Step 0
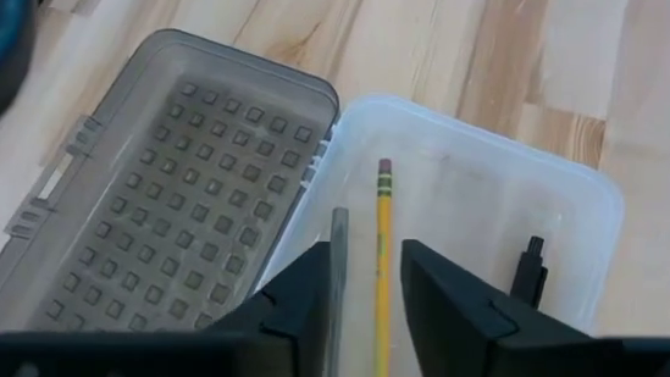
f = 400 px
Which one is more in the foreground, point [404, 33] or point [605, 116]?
point [605, 116]
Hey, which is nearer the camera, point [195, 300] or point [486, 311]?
point [486, 311]
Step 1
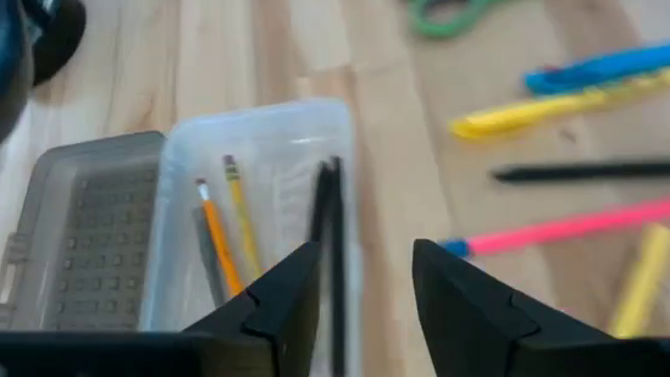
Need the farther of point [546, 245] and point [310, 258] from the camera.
point [546, 245]
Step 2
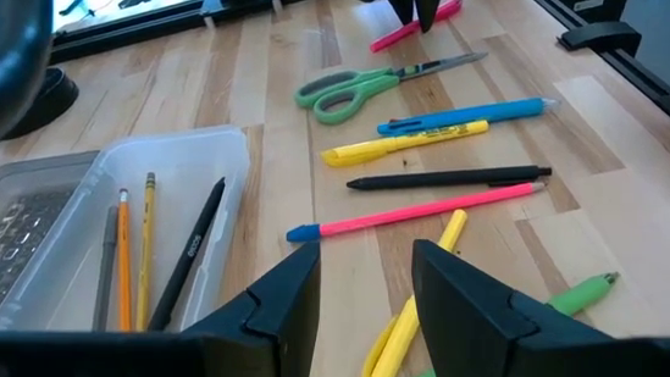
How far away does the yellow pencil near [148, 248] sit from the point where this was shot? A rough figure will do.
approximately 12 inches
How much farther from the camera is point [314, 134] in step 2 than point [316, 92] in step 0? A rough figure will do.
6 inches
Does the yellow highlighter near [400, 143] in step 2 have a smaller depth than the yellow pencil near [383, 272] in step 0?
no
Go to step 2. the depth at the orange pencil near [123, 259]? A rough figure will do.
approximately 11 inches
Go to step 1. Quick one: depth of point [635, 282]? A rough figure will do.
approximately 8 inches
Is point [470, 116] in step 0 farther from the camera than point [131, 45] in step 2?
no
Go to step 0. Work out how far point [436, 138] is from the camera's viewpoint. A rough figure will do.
approximately 8 inches
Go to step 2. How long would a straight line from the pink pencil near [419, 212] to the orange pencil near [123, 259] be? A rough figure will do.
approximately 9 inches
